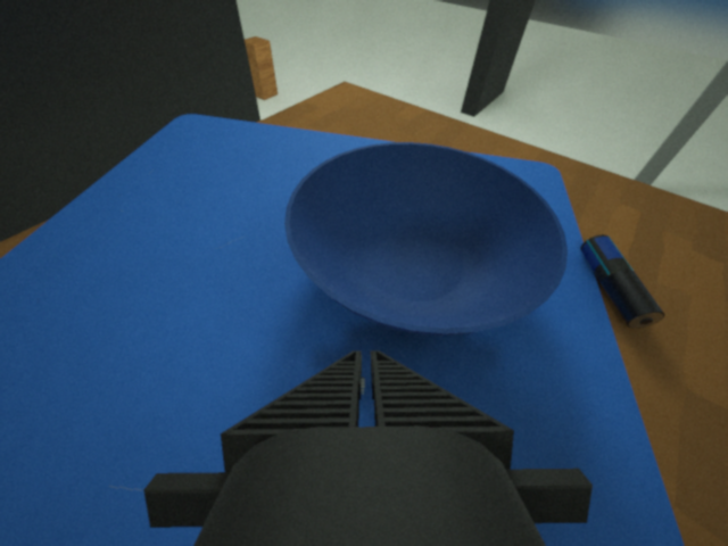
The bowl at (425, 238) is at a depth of 0.262 m.
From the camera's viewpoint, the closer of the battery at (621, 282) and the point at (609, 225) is the battery at (621, 282).
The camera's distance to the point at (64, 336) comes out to 0.200 m.
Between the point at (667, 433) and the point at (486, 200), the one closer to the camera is the point at (667, 433).
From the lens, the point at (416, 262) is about 0.245 m away.
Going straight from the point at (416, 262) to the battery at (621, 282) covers 0.139 m.
